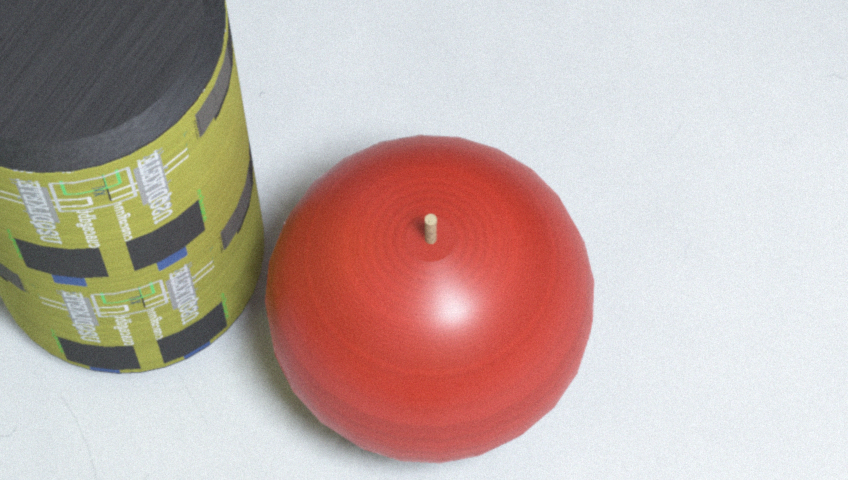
**Question:** Need depth of the spot at <433, 232> from the camera. A rough figure will do.
**Answer:** 45 cm

**Question:** The spot at <144, 163> or the spot at <247, 264>: which one is farther away from the camera?
**Answer:** the spot at <247, 264>

**Question:** The spot at <267, 248> is further than the spot at <512, 367> by how much? A rough figure will do.
**Answer:** 7 cm

**Question:** What is the distance between the camera and the spot at <319, 253>? A rough figure will do.
**Answer:** 47 cm

**Question:** the spot at <751, 277> further than 30 cm from cam
**Answer:** yep

**Question:** Tell me the distance between the spot at <433, 232> and the spot at <144, 163>. A rough figure will do.
**Answer:** 7 cm

